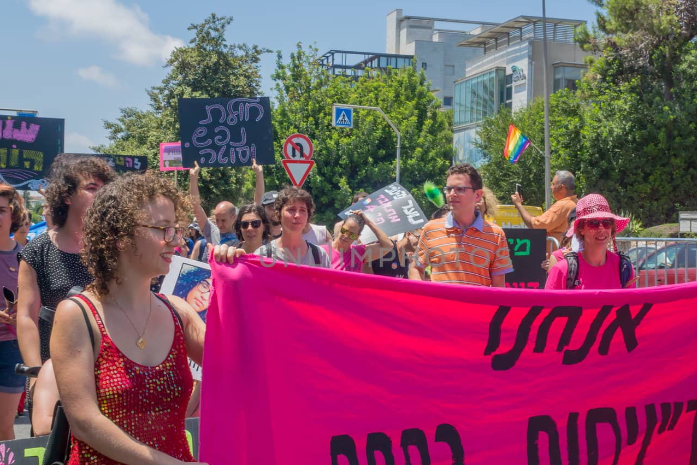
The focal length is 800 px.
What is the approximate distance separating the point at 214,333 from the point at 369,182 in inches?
1516

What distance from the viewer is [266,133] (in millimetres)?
9083

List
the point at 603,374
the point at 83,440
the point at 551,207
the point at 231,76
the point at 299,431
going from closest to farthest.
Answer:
the point at 83,440, the point at 299,431, the point at 603,374, the point at 551,207, the point at 231,76

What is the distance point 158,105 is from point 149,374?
132 ft

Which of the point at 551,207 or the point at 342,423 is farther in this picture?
the point at 551,207

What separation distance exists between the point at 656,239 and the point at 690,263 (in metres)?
0.68

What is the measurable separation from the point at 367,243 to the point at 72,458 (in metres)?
6.10

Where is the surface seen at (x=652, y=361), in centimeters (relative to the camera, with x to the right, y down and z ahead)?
(138, 58, 357)

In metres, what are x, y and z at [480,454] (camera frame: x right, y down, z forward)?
(0.54, 0.91, 3.24)

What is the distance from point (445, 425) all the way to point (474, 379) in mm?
228

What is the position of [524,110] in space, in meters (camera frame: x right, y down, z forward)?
(9.87, -6.83, 44.85)

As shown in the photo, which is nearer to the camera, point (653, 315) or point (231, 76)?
point (653, 315)

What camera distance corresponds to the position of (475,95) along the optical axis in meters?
56.7

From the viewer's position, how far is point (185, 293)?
5292 millimetres

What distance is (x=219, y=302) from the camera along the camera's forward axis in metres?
2.84

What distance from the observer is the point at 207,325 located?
277 centimetres

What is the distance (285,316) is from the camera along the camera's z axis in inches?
119

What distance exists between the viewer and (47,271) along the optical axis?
152 inches

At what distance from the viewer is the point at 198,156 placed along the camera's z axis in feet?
29.5

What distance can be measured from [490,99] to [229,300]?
5385 centimetres

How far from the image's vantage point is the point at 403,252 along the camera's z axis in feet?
29.6

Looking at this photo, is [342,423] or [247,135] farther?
[247,135]

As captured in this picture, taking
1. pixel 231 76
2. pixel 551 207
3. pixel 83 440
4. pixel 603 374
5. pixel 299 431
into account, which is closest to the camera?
pixel 83 440
